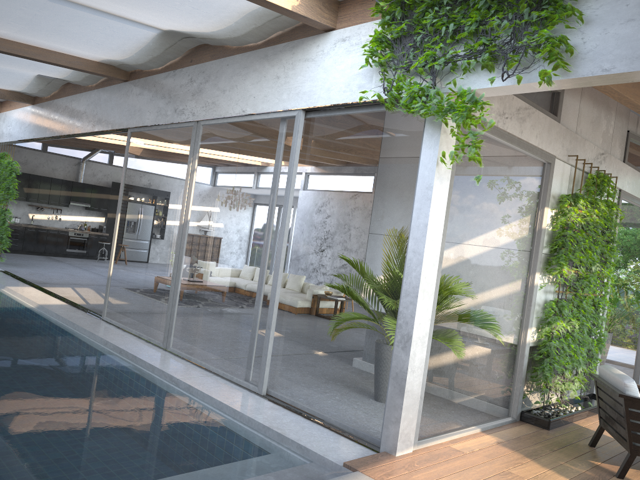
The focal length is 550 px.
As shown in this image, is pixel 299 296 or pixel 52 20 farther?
pixel 52 20

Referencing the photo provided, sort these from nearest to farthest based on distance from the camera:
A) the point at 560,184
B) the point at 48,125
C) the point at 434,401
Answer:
the point at 434,401 → the point at 560,184 → the point at 48,125

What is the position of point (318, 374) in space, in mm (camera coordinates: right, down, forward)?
(-14, 1180, 4855)

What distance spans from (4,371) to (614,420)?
211 inches

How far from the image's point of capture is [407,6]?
4.29 m

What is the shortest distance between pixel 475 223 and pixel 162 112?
4.44 m

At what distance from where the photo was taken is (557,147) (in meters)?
5.48

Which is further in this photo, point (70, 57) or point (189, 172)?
point (70, 57)

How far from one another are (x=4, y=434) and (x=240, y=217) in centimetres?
286

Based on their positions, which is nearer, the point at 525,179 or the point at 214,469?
the point at 214,469

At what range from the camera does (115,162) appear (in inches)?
707

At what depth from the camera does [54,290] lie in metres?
9.92

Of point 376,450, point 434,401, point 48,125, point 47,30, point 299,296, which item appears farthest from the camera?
point 48,125

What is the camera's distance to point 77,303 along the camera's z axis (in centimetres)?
890

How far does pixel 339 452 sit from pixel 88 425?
73.0 inches

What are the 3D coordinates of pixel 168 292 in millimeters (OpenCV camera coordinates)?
(-1814, 625, 6634)

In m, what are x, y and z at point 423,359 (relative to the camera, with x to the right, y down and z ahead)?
(0.79, 0.91, 4.21)

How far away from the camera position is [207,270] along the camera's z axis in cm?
610

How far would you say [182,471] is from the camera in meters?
3.55

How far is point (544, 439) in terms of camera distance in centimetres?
502

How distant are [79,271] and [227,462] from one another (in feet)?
36.0

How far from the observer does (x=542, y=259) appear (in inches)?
220

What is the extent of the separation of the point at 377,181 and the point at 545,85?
1.55 metres
